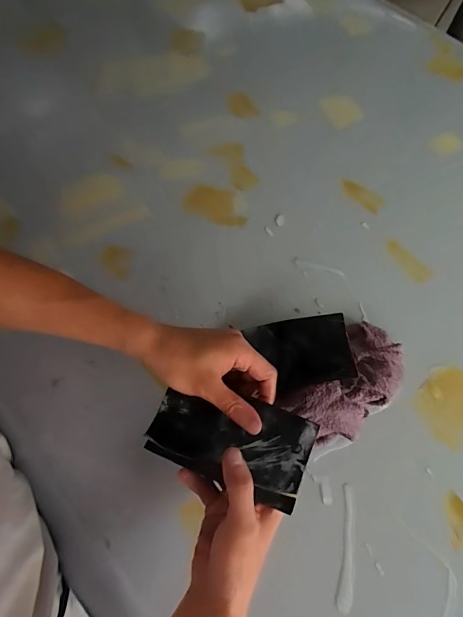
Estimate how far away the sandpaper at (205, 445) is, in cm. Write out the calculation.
Edges: (158, 409), (304, 470)
Actual span ≈ 13.9 cm
Span in the image = √((304 − 158)² + (470 − 409)²) = 158 px
Focal length ≈ 380 px
Depth = focal length × actual span ÷ span in the image = 380 × 13.9 ÷ 158 = 33.4 cm
